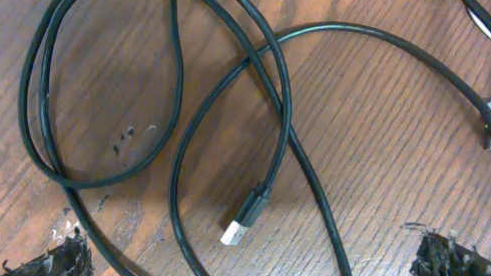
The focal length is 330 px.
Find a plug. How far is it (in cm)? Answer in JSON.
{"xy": [257, 200], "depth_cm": 16.1}
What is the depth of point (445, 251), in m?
0.081
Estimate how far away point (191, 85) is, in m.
0.182
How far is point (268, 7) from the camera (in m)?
0.185
